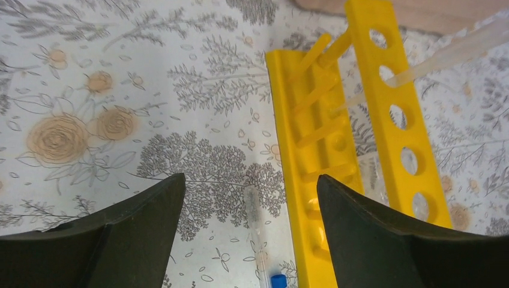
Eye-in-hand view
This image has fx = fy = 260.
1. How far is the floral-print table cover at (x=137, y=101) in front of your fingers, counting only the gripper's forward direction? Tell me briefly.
Roughly 9.0cm ahead of the tips.
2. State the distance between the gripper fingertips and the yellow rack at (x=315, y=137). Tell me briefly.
8.4cm.
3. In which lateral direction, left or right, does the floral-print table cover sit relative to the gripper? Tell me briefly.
Left for the floral-print table cover.
